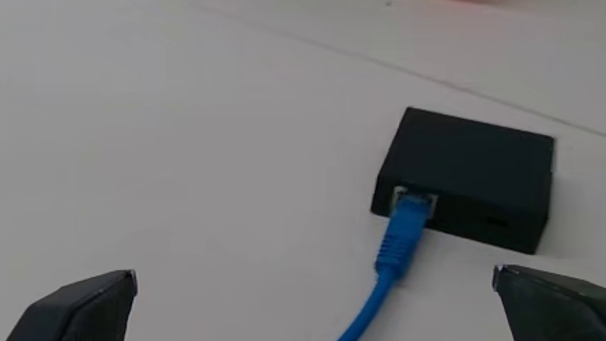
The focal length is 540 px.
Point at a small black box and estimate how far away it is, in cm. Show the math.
Location: (484, 172)
Endpoints: (385, 157), (549, 198)
Size in the image = √((549 − 385)² + (198 − 157)²) = 169 px
Real size ≈ 5.2 cm
Depth = focal length × real size / size in the image = 540 × 5.2 / 169 = 16.6 cm
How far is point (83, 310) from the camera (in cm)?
7.7
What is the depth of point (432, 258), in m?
0.179
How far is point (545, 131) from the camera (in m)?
0.226
